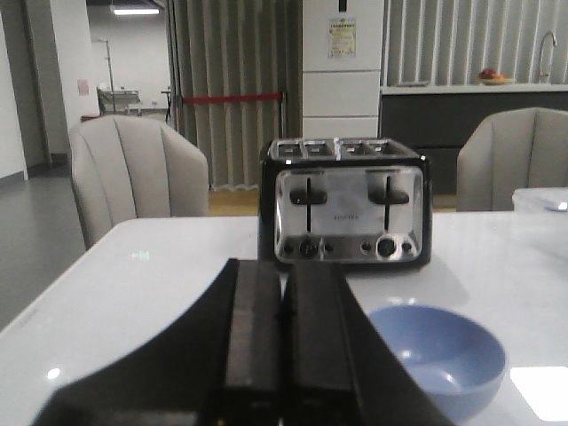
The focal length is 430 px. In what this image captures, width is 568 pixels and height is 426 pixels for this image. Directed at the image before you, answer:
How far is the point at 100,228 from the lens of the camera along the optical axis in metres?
1.47

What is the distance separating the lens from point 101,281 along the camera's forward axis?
0.65m

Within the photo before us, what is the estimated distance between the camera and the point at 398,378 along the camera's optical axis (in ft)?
0.24

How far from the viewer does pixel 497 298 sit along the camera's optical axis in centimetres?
58.7

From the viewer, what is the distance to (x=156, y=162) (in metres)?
1.69

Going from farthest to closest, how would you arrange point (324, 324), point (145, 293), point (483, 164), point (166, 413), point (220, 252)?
point (483, 164), point (220, 252), point (145, 293), point (324, 324), point (166, 413)

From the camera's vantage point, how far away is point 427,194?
24.62 inches

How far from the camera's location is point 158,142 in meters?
1.69

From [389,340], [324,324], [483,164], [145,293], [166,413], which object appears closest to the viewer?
[166,413]

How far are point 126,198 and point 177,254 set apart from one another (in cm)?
95.0

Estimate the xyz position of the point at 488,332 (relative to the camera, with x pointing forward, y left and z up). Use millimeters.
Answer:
(413, -192, -131)

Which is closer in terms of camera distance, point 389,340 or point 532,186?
point 389,340

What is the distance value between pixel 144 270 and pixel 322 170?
0.32m

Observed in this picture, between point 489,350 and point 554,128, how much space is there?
145.0 centimetres

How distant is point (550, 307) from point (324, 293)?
581 millimetres

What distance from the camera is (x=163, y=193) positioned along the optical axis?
1.72 metres

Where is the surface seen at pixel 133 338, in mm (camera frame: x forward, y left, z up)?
(505, 174, -167)

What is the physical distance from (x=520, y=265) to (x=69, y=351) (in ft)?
2.10

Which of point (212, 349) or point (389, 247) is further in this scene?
point (389, 247)

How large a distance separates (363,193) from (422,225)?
0.10m

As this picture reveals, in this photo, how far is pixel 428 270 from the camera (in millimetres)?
675

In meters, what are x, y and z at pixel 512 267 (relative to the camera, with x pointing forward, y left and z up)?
(0.678, -0.352, -0.115)

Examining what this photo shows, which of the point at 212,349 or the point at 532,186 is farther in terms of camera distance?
the point at 532,186
